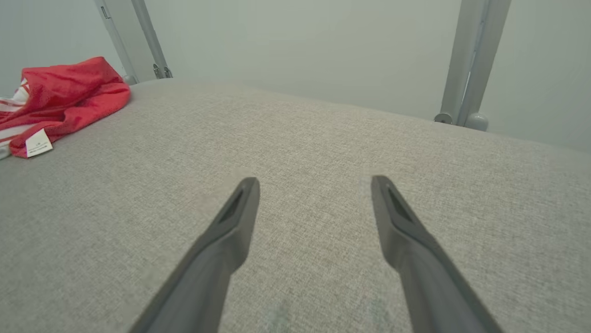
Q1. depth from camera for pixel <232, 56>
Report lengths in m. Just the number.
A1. 0.786

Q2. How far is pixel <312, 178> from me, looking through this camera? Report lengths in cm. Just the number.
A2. 22.4

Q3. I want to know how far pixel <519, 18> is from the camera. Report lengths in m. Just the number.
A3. 0.395

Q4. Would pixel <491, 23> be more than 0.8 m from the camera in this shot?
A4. no

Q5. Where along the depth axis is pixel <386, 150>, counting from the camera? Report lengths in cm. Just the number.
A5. 24.6

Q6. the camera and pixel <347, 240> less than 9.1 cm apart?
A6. no

